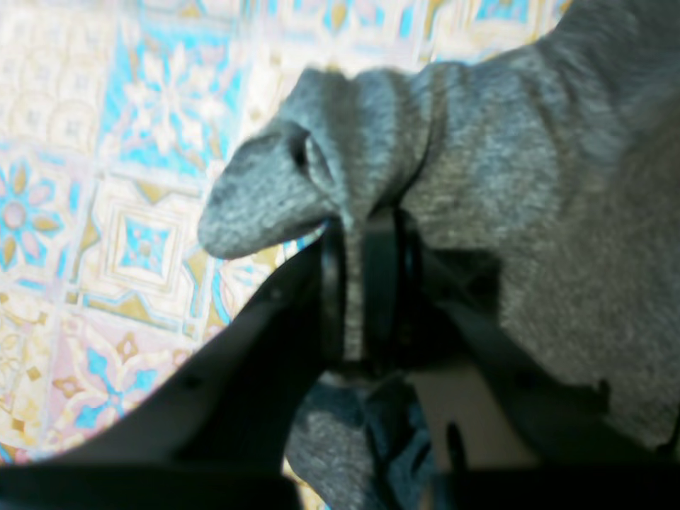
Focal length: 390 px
(1) Along the viewing direction, how far away is the spot at pixel <41, 64>?
1: 12.3 centimetres
2: 25.9 centimetres
3: 115.3 centimetres
4: 54.6 centimetres
Solution: 2
(2) What's the depth to the spot at pixel <10, 75>?
1: 55.7 centimetres
2: 26.4 centimetres
3: 117.2 centimetres
4: 246.7 centimetres
Solution: 2
(3) Report the depth value at the spot at pixel <157, 217>.
1: 104.7 centimetres
2: 49.7 centimetres
3: 23.6 centimetres
Solution: 3
(4) For this image, determine the depth of the spot at pixel <62, 232>.
1: 17.5 centimetres
2: 12.2 centimetres
3: 25.1 centimetres
4: 8.6 centimetres
Solution: 3
(5) How much distance lies between the spot at pixel <62, 232> and the spot at pixel <157, 217>, point to point?
1: 6.6 centimetres
2: 3.2 centimetres
Solution: 1
(6) What's the camera depth reading for the spot at pixel <122, 282>?
1: 13.6 centimetres
2: 23.9 centimetres
Solution: 2
(7) Along the viewing direction, how far away is the spot at pixel <18, 158>?
1: 26.1 centimetres
2: 63.8 centimetres
3: 40.8 centimetres
Solution: 1
